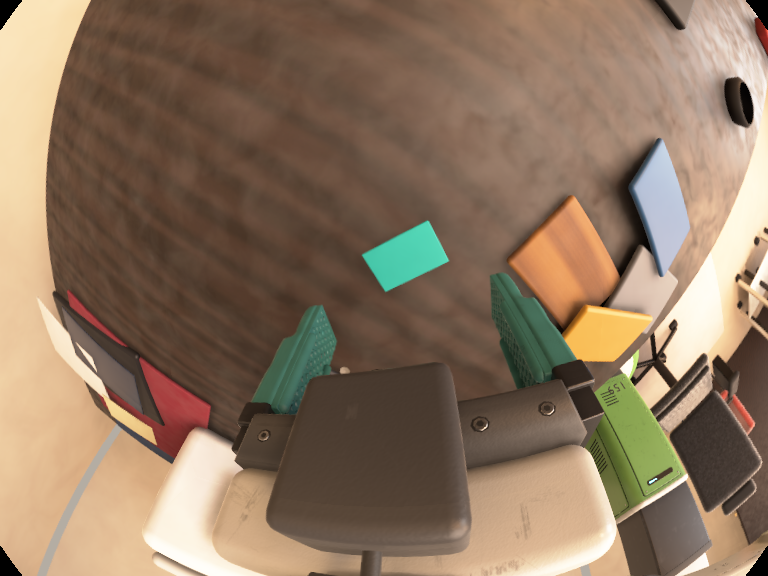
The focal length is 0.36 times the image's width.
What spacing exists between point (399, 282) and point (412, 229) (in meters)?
0.05

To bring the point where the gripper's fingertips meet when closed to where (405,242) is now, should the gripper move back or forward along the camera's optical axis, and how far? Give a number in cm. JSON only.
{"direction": "forward", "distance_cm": 7.7}

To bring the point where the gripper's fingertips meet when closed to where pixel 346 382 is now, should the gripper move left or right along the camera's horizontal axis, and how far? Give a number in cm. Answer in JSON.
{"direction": "left", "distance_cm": 2.1}

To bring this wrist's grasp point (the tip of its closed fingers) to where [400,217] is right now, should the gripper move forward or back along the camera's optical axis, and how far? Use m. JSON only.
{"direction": "forward", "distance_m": 0.069}

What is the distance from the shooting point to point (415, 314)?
0.27 metres

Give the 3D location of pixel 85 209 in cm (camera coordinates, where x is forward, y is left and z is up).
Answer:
(22.4, 43.4, 11.4)

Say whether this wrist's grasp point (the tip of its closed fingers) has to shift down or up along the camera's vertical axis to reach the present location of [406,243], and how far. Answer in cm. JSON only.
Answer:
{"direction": "up", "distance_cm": 5.1}

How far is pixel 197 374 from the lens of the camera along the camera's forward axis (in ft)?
1.14

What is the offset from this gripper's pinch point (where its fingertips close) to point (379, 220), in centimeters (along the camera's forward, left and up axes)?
(7.1, 1.8, 6.9)

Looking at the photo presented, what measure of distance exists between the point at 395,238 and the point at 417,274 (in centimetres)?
3.9

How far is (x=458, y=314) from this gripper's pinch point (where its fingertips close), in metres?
0.13

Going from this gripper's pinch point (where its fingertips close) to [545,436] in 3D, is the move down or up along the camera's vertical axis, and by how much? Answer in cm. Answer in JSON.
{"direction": "down", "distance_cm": 2.1}

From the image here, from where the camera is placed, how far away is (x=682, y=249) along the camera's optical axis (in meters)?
0.21

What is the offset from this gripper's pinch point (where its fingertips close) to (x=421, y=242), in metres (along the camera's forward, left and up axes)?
(0.076, -0.018, 0.052)

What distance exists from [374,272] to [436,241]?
0.201 feet

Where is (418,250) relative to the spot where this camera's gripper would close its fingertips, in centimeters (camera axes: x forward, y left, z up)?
(7.9, -1.6, 4.5)

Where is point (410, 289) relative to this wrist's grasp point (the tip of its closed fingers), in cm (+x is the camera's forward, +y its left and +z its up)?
(10.0, -1.1, 1.2)

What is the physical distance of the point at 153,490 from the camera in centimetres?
99.3

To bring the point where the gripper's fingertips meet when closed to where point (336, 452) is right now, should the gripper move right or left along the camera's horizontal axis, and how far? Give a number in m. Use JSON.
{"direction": "left", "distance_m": 0.022}

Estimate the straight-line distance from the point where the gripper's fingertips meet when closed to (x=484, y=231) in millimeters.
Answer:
118
